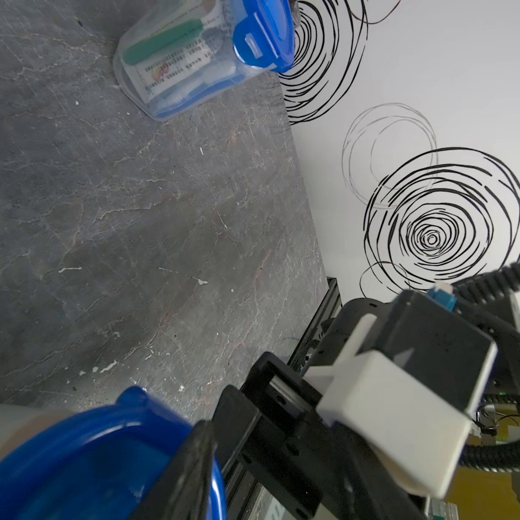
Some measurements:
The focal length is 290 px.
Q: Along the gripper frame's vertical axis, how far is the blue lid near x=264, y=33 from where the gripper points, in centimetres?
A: 13.1 cm up
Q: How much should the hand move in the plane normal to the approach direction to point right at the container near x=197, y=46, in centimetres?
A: 5.7 cm left / 12.7 cm up
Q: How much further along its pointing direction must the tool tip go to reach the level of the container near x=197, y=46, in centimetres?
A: 21.0 cm
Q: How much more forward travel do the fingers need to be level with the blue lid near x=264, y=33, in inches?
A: 7.5 in
